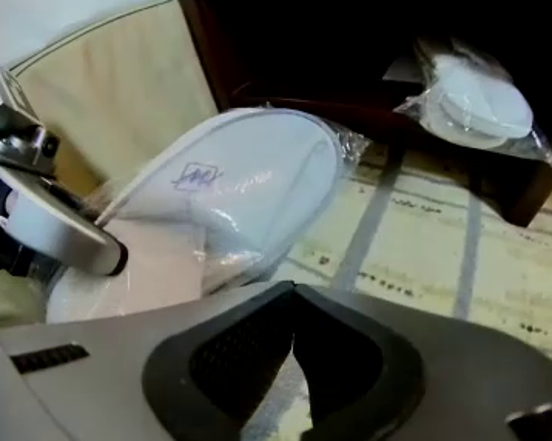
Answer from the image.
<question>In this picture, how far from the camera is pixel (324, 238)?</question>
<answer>~28.3 cm.</answer>
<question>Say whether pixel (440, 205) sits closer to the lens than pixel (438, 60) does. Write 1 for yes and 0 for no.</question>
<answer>0</answer>
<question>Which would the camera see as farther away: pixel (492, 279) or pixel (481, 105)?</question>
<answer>Pixel (492, 279).</answer>
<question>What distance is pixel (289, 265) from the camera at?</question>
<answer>~27.3 cm.</answer>
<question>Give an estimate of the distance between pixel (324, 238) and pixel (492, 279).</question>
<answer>~19.5 cm.</answer>
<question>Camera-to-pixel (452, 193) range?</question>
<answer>~26.8 cm.</answer>
